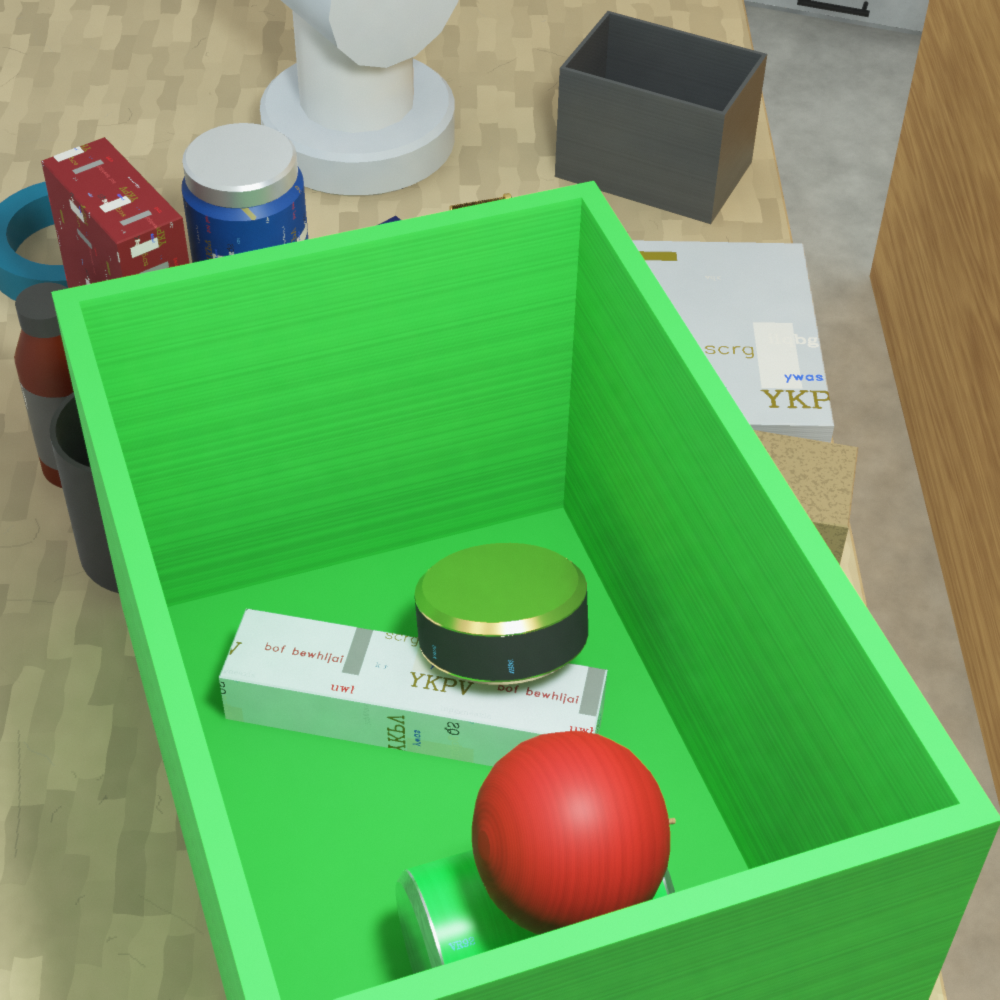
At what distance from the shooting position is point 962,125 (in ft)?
6.483

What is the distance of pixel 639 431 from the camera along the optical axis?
0.835m

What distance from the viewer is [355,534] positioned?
94.9 centimetres

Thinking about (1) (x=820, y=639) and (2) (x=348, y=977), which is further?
(2) (x=348, y=977)

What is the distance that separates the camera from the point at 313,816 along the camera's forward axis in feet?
2.790

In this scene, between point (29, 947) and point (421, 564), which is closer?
point (29, 947)

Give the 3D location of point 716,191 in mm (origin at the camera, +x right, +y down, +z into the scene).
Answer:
(143, -204, 1159)

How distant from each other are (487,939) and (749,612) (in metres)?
0.177

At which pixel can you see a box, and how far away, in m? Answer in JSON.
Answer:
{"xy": [392, 692], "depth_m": 0.857}

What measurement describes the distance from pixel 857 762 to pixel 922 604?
139.2cm

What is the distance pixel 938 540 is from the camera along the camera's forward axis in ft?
6.813

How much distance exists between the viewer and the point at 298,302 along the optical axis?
0.820 meters

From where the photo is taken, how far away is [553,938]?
0.566 meters

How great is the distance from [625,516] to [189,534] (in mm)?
225

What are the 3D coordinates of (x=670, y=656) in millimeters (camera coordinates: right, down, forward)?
(85, 78, 871)

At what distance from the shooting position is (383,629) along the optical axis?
3.052 feet

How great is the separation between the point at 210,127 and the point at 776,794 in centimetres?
69.5

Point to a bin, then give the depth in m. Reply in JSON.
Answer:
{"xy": [656, 128], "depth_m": 1.143}

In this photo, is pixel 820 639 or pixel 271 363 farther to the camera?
pixel 271 363
